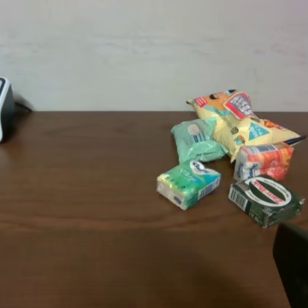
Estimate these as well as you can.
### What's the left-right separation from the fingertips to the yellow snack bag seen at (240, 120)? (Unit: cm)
Right by 18 cm

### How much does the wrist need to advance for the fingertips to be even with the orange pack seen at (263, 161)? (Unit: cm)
26 cm

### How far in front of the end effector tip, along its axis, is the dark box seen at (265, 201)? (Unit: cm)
20 cm

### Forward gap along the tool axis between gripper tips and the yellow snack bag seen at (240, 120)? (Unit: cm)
37 cm

